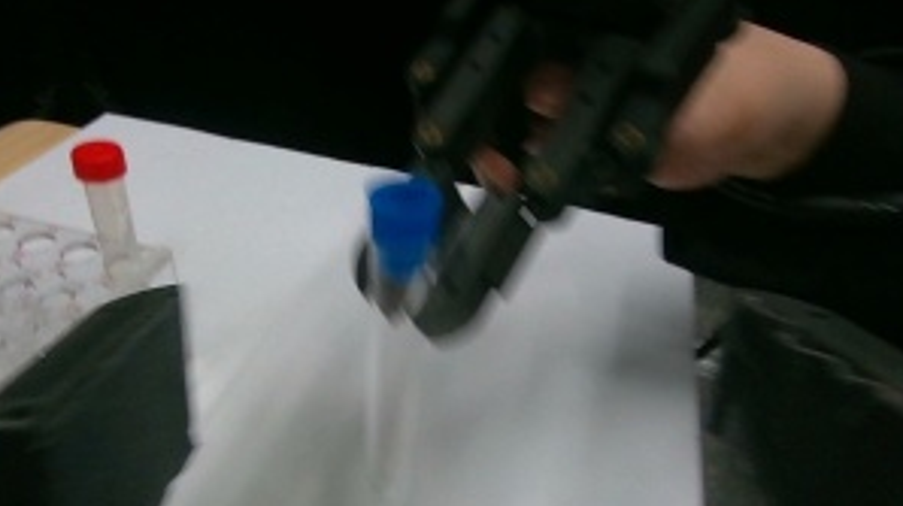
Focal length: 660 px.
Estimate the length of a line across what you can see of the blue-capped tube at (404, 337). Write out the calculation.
Real size ~ 1.5 cm
Edges: (369, 336), (424, 338)
Apparent size = sqrt((424 - 369)**2 + (338 - 336)**2) = 55 px
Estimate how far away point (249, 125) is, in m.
1.345
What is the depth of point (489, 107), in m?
0.191
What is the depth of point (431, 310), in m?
0.161
